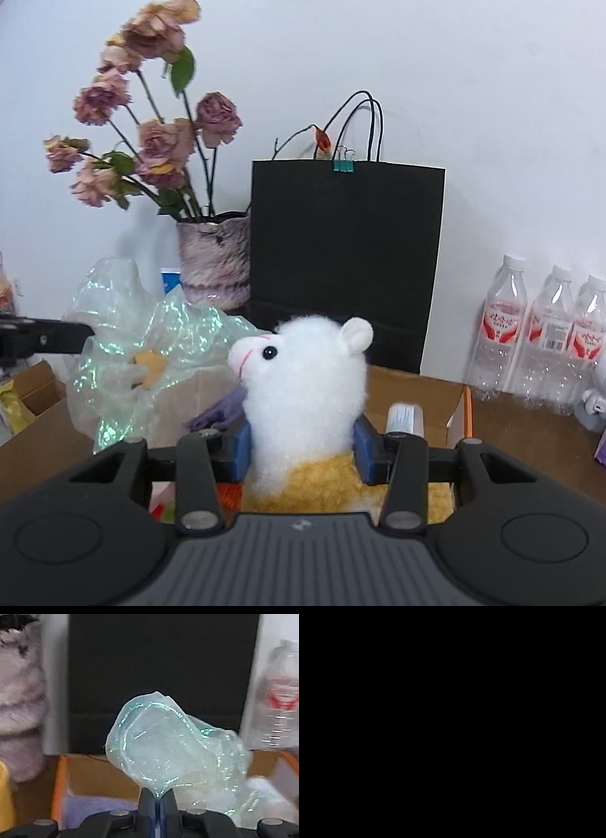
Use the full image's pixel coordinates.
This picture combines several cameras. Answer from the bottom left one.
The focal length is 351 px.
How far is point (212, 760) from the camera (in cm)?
15.7
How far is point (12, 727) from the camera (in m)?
0.450
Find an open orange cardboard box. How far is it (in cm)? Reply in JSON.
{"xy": [59, 794], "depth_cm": 37.8}
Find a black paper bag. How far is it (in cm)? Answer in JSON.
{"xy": [163, 657], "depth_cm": 45.0}
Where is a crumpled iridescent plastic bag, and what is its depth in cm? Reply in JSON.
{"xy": [179, 757], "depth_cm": 15.3}
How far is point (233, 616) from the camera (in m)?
0.442
